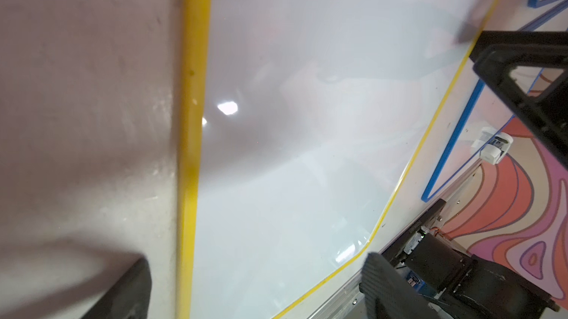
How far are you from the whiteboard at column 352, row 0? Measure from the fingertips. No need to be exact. Approximately 4 inches
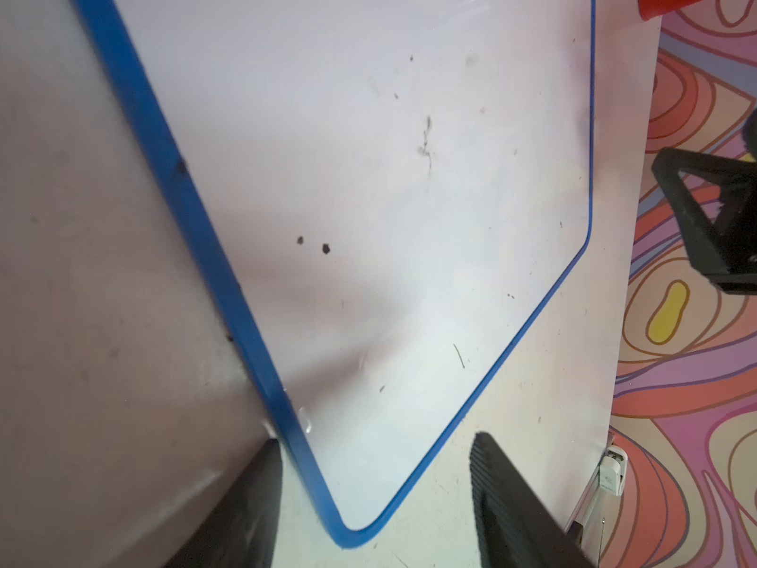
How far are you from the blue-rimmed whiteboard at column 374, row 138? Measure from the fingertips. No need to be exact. Approximately 4 inches
